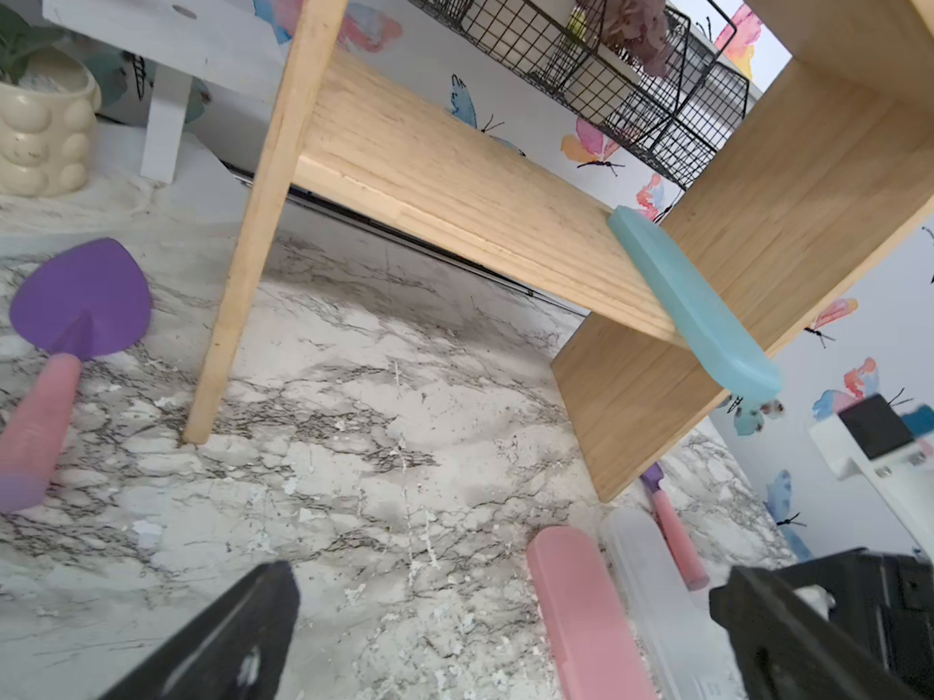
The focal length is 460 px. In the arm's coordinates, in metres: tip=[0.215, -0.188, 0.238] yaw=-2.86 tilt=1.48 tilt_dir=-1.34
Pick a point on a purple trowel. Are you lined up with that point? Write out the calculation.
Purple trowel: at (81, 308)
Where the gripper would land if lowered vertically: below the picture
Gap right in the picture ≈ -0.216 m
Gap up in the picture ≈ 0.225 m
Picture right, in the arm's axes = (cos(yaw), sin(yaw)) = (cos(-2.86), sin(-2.86)) = (-0.961, -0.278)
Picture up, in the arm's axes = (-sin(yaw), cos(yaw)) = (0.278, -0.961)
Move = gap right · picture right + gap up · picture up = -0.216 · (-0.961, -0.278) + 0.225 · (0.278, -0.961) = (0.270, -0.156) m
Target = tip + move = (0.215, -0.188) + (0.270, -0.156) = (0.485, -0.344) m
Distance to move = √(0.270² + (-0.156)²) = 0.312 m
Lined up (within 0.02 m)? 0.312 ≥ 0.02, so no
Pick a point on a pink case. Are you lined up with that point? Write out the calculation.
Pink case: at (610, 692)
Where the gripper would land if lowered vertically: below the picture
Gap right in the picture ≈ 0.218 m
Gap up in the picture ≈ 0.093 m
Picture right, in the arm's axes = (cos(yaw), sin(yaw)) = (cos(-2.86), sin(-2.86)) = (-0.961, -0.278)
Picture up, in the arm's axes = (-sin(yaw), cos(yaw)) = (0.278, -0.961)
Move = gap right · picture right + gap up · picture up = 0.218 · (-0.961, -0.278) + 0.093 · (0.278, -0.961) = (-0.184, -0.150) m
Target = tip + move = (0.215, -0.188) + (-0.184, -0.150) = (0.031, -0.338) m
Distance to move = √((-0.184)² + (-0.150)²) = 0.237 m
Lined up (within 0.02 m)? 0.237 ≥ 0.02, so no
